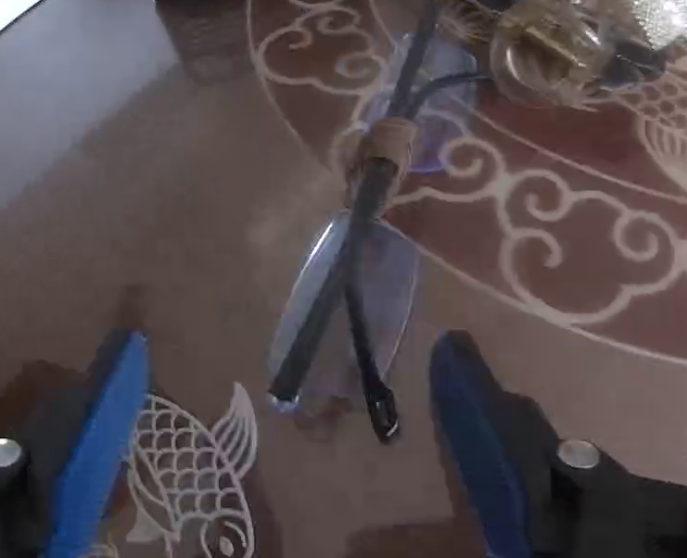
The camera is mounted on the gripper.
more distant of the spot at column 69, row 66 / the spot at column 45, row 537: The spot at column 69, row 66
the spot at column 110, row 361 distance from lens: 10 cm
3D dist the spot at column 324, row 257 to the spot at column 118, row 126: 11 cm
